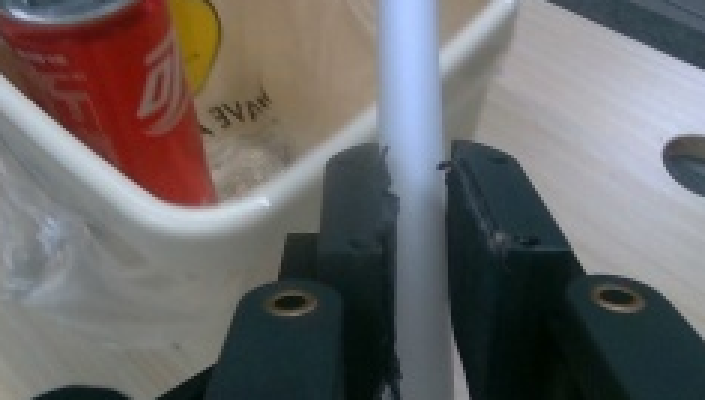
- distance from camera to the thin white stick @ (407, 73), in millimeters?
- 105 millimeters
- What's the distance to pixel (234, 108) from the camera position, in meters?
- 0.356 meters
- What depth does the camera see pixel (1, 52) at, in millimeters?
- 225 millimeters
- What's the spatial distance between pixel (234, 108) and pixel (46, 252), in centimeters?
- 15.7 centimeters
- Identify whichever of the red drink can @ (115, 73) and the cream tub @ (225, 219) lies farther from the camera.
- The red drink can
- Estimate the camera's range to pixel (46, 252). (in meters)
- 0.219 meters
